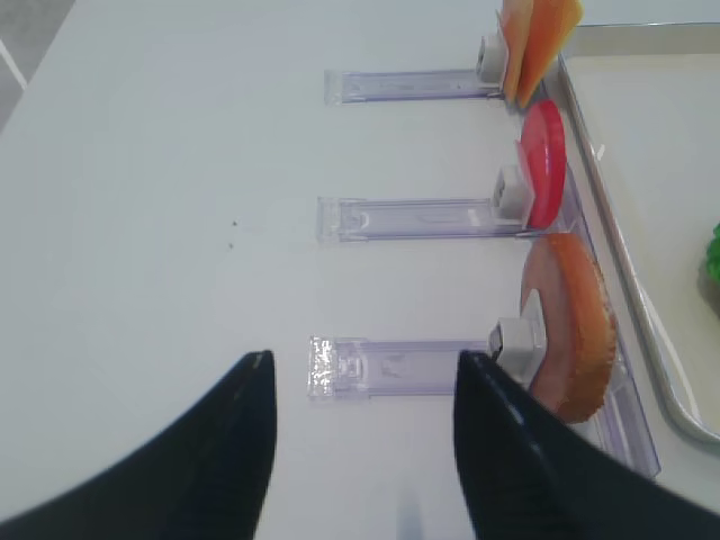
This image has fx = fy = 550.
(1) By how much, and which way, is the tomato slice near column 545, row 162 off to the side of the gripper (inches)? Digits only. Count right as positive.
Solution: 4.5
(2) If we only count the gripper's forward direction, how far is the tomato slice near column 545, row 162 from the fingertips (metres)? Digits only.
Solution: 0.228
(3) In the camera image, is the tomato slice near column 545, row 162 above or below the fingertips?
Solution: above
